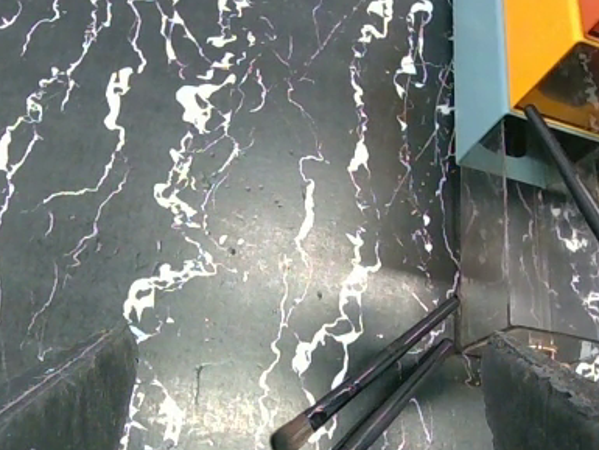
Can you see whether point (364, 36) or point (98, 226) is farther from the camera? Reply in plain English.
For point (364, 36) versus point (98, 226), the deeper object is point (364, 36).
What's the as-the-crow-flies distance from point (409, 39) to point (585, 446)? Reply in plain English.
The straight-line distance between point (409, 39) and point (585, 446) is 485 mm.
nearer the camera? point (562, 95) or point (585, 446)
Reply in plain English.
Between point (562, 95) and point (585, 446), the one that comes first in depth is point (585, 446).
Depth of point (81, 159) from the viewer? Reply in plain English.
In camera coordinates, point (81, 159) has a depth of 396 mm.
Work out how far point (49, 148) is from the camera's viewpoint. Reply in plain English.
Point (49, 148) is at a depth of 393 mm.
